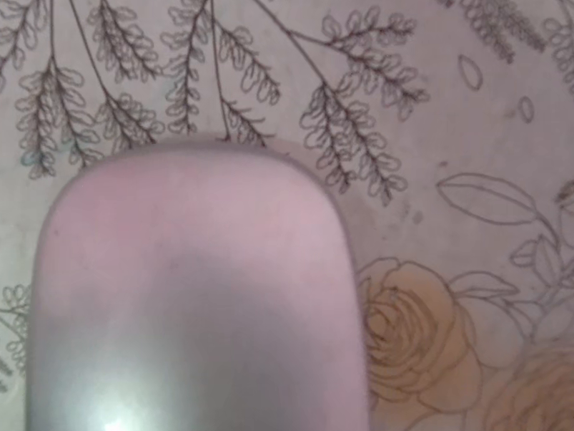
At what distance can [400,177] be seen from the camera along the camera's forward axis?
10.3cm

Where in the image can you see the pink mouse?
(199, 332)

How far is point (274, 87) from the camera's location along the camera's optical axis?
0.326ft

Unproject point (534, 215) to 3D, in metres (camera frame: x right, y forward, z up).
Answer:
(0.048, 0.108, 0.000)

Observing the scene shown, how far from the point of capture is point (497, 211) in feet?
0.349

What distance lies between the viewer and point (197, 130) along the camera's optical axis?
9.6cm

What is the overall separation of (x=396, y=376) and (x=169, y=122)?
6.7cm

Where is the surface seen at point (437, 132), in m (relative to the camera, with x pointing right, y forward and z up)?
(0.029, 0.105, 0.015)

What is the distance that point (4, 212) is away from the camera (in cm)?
8.9

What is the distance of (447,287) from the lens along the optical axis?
10.4cm

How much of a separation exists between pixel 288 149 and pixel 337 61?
0.76 inches

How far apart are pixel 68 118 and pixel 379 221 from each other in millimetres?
66

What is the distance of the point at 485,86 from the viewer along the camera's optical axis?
0.106 m

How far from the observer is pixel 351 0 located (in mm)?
102

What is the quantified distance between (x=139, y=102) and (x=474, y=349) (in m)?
0.082
